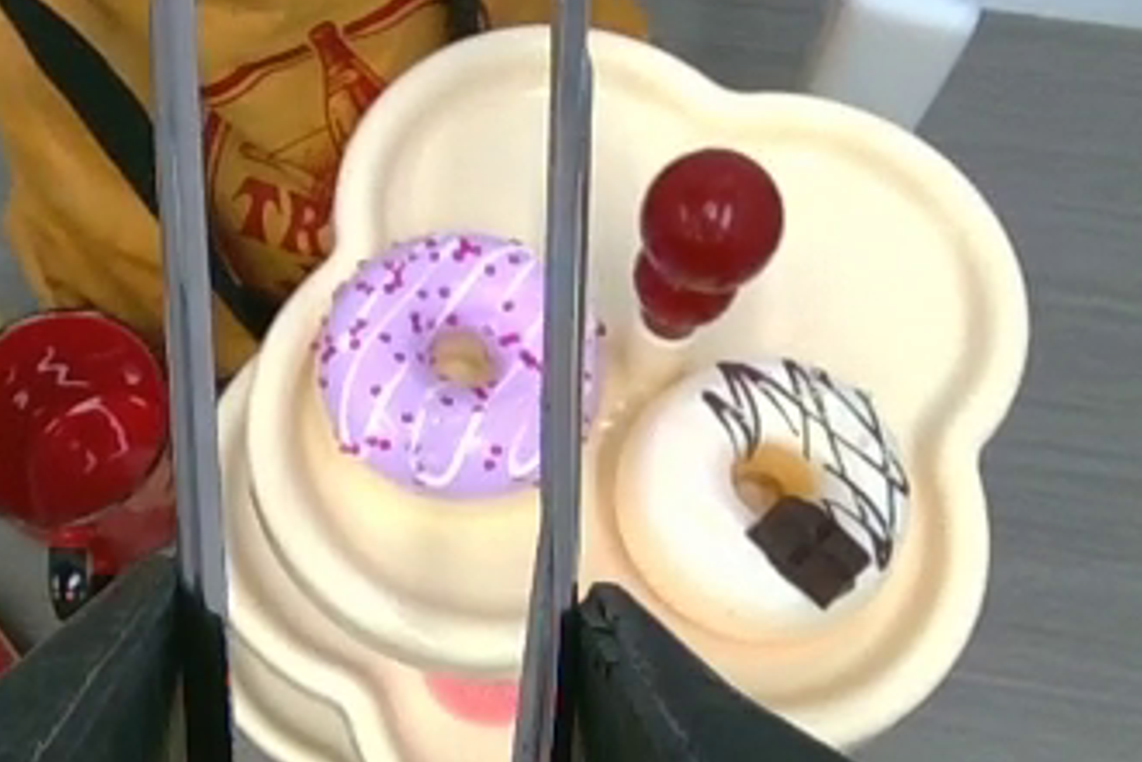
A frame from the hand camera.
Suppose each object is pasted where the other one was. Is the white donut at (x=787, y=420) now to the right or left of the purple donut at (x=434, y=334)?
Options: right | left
left
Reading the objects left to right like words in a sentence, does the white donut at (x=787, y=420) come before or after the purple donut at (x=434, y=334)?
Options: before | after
after
